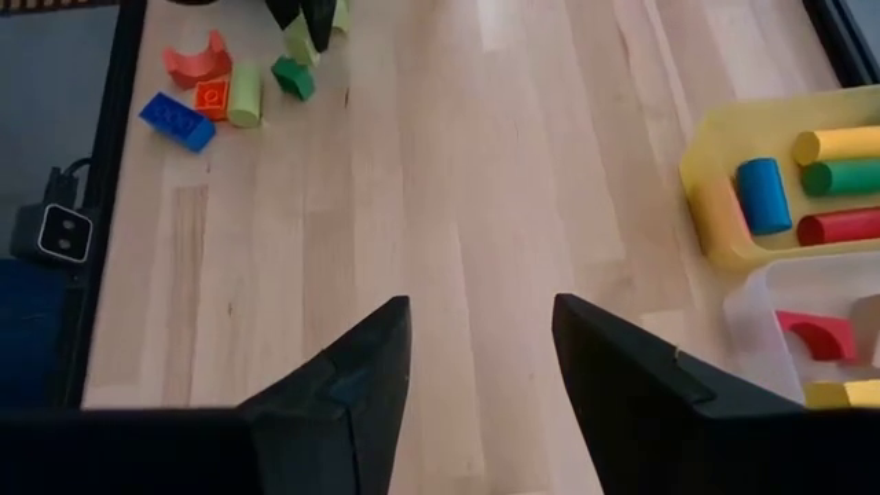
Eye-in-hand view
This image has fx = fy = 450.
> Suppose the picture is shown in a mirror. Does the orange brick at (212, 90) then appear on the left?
No.
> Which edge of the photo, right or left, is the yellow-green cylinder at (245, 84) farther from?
Right.
